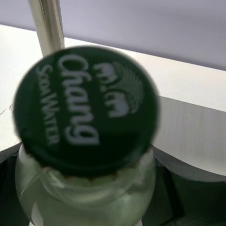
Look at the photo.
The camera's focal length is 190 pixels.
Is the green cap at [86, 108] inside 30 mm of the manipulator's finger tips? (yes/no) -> no
